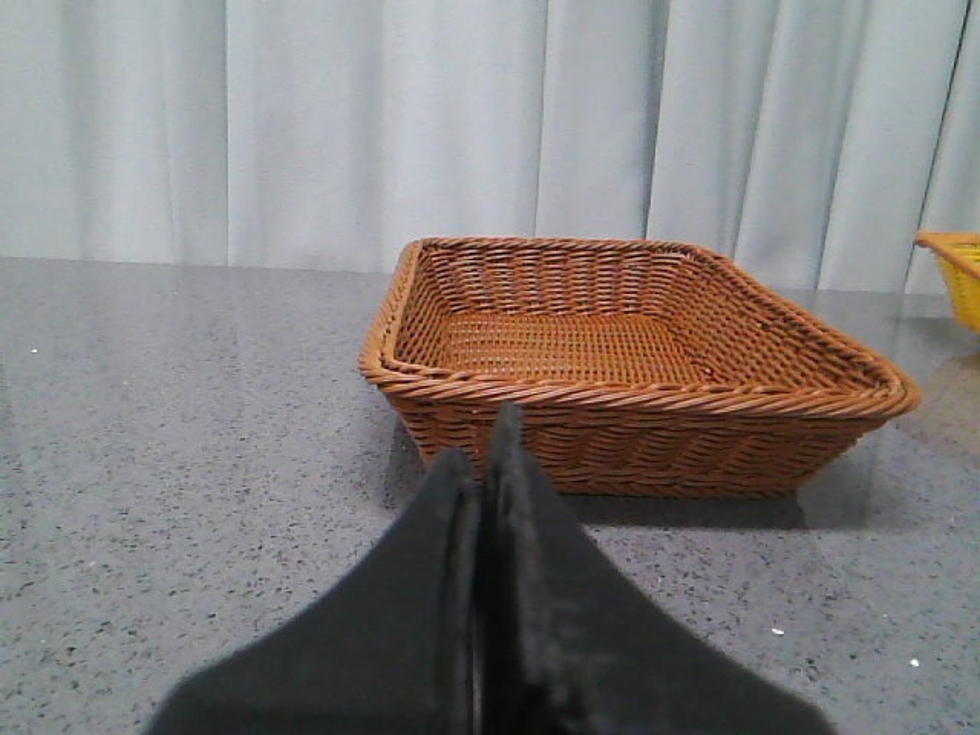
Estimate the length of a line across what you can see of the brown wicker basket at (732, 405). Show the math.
True size: about 23.6 cm
Opposite edges: (362, 359), (904, 376)
Size in the image = sqrt((904 - 362)^2 + (376 - 359)^2) = 542 px
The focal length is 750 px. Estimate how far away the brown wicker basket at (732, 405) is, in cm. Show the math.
Depth = focal length * true size / size in the image = 750 * 23.6 / 542 = 32.7 cm
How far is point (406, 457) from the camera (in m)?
0.380
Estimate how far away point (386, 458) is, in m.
0.377
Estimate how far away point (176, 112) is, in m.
0.732
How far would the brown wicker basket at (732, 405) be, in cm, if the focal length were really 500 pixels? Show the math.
Depth = focal length * true size / size in the image = 500 * 23.6 / 542 = 21.8 cm
